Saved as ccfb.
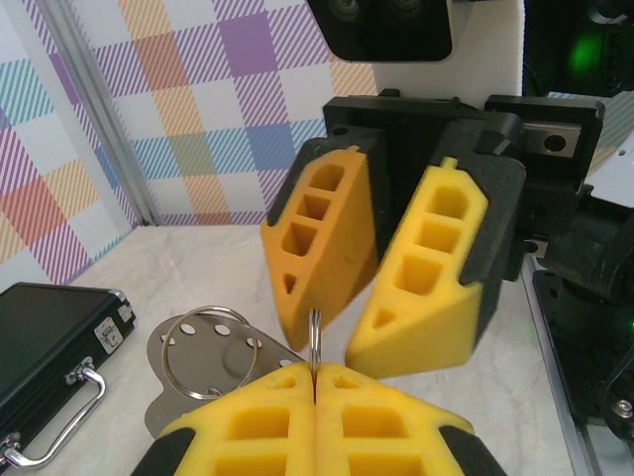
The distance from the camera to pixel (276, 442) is 61 millimeters.
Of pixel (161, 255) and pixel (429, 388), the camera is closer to pixel (429, 388).
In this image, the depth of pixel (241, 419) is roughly 71 millimeters.
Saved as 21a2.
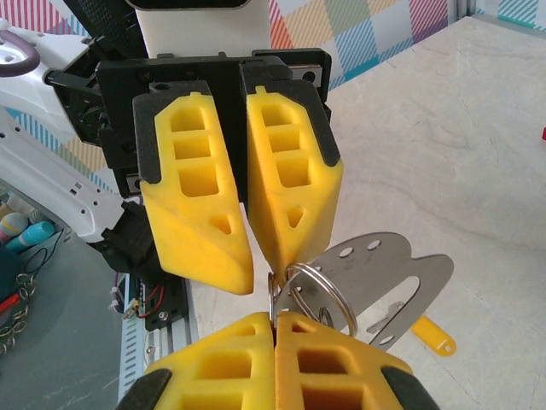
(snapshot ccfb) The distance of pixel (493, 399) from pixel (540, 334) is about 101 millimeters.
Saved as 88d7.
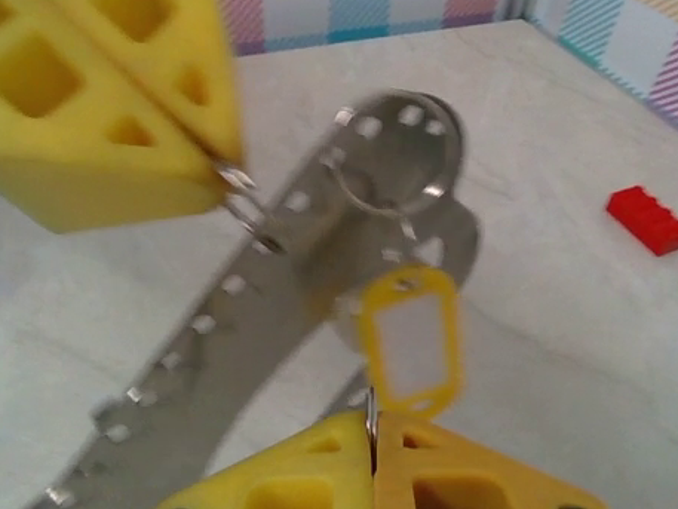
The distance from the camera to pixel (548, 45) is 727 millimeters.
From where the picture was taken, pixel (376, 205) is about 116 millimeters away.
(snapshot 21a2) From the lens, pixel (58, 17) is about 555 millimeters away.
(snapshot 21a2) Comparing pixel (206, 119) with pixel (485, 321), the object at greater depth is pixel (485, 321).
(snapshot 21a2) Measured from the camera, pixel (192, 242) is 88 millimeters away.
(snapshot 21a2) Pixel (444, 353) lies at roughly 334 millimeters from the camera.
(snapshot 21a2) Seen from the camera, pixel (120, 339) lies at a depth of 516 millimeters.
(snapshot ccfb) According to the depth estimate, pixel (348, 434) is 71 millimeters from the camera.
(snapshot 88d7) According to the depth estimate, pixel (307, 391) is 370 millimeters from the camera.
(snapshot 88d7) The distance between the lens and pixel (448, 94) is 630 millimeters.
